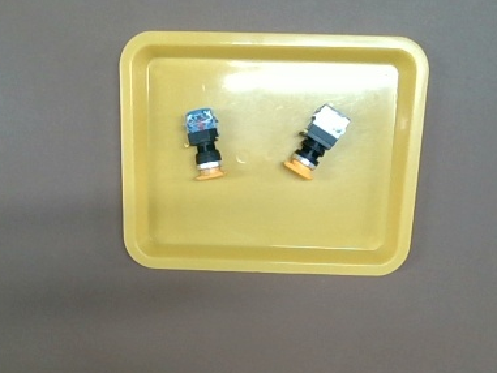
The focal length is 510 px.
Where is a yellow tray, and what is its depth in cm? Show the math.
Pixel: (258, 218)
Opposite edges: (123, 149), (418, 157)
Size in pixels = √((418 − 123)² + (157 − 149)²) = 295 px
Actual size ≈ 33.1 cm
Depth = focal length × actual size ÷ size in pixels = 510 × 33.1 ÷ 295 = 57.2 cm
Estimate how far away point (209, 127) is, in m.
0.56
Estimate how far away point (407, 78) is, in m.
0.55
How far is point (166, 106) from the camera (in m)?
0.58
